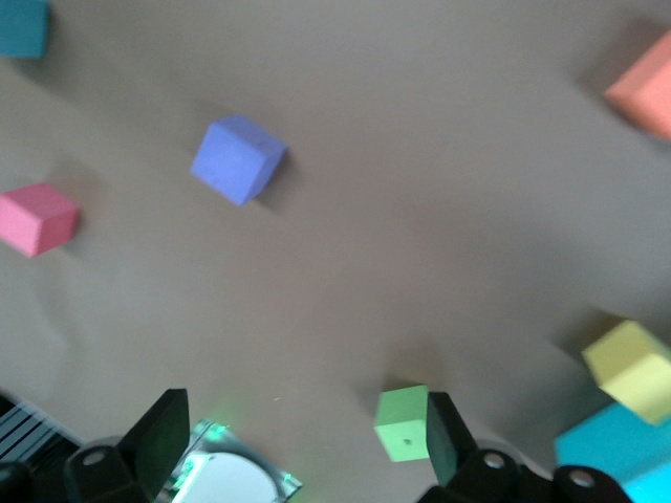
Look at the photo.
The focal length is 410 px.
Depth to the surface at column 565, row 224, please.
40.1 centimetres.

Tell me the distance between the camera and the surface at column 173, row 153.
47.1 centimetres.

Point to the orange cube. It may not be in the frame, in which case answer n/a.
column 645, row 94

